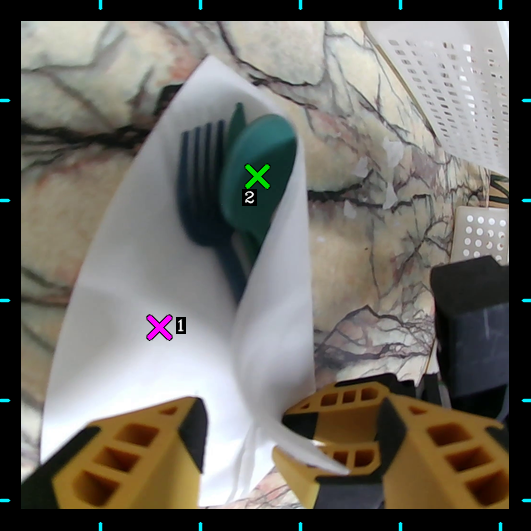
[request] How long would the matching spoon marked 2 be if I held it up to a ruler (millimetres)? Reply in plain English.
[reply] End to end, the matching spoon marked 2 spans about 47 millimeters.
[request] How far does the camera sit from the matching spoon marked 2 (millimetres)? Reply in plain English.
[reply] The distance between the lens and the matching spoon marked 2 is 120 millimeters.
